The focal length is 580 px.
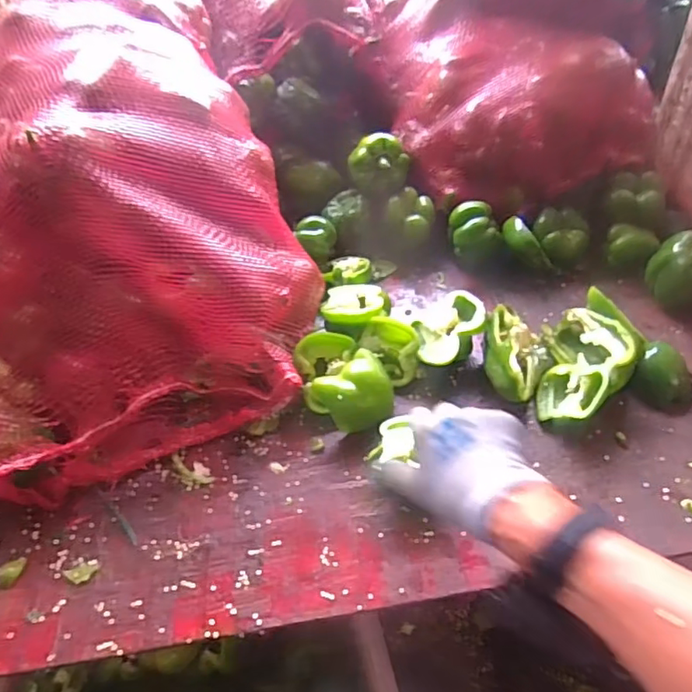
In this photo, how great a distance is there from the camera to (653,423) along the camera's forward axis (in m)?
0.629

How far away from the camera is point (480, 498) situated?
403 millimetres

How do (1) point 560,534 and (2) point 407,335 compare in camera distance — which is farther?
(2) point 407,335

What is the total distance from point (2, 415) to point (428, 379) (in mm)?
454

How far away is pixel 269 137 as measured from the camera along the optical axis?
933 mm

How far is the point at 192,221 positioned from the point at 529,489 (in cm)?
43.0

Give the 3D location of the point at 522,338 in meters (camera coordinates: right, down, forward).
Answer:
(0.204, -0.009, 0.666)

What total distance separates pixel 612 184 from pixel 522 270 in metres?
0.183

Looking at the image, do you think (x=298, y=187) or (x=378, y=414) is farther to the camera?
(x=298, y=187)

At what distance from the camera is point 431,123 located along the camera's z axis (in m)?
0.861

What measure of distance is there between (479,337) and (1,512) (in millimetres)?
551

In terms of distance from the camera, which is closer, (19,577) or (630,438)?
(19,577)

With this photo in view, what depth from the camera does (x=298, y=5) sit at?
0.872 m

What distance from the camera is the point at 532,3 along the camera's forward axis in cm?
88.8

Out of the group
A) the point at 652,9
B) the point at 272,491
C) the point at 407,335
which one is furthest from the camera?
the point at 652,9

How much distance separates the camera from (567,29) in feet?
2.875

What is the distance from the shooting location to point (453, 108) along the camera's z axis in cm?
83.0

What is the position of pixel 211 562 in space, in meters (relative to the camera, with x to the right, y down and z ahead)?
(-0.126, 0.202, 0.540)

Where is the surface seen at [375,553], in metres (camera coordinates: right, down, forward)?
(0.028, 0.194, 0.542)

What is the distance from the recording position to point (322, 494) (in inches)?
23.07

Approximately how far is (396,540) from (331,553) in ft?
0.208

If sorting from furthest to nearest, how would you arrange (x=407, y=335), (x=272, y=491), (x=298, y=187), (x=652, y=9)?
(x=652, y=9) > (x=298, y=187) > (x=407, y=335) > (x=272, y=491)

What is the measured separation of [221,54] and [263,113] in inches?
4.17
